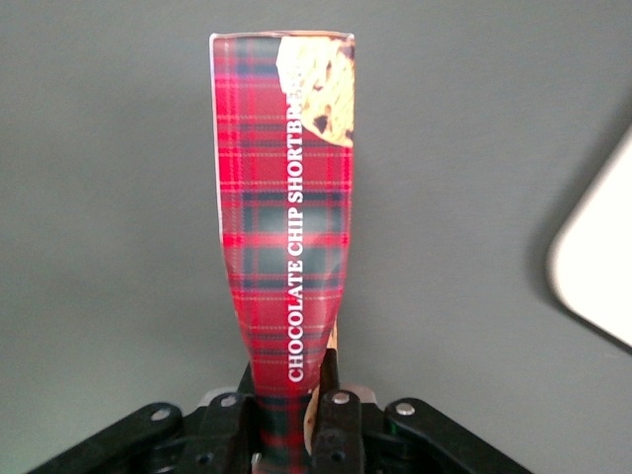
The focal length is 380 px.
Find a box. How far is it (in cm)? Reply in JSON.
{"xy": [286, 207], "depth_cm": 11.1}
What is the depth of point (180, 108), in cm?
20.4
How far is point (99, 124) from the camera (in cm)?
20.6
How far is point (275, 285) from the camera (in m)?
0.114
